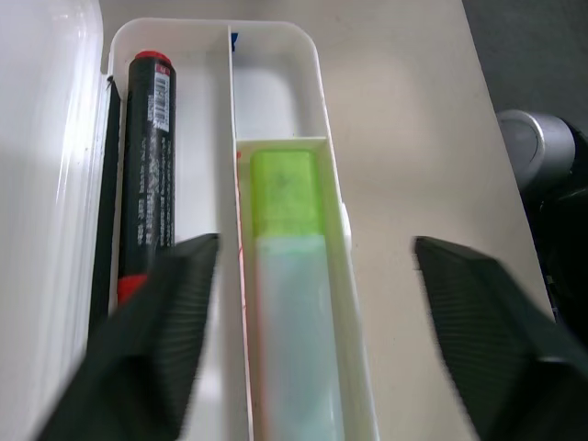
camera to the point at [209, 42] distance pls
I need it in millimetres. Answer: 164 mm
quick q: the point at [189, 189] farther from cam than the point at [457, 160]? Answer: no
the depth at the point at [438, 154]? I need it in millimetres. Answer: 179 mm
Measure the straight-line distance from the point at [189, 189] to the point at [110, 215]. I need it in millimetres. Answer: 31 mm
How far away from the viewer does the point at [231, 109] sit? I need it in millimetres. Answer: 155 mm
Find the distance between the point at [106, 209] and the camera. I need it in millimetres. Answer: 138 mm
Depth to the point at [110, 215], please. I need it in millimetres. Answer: 138 mm
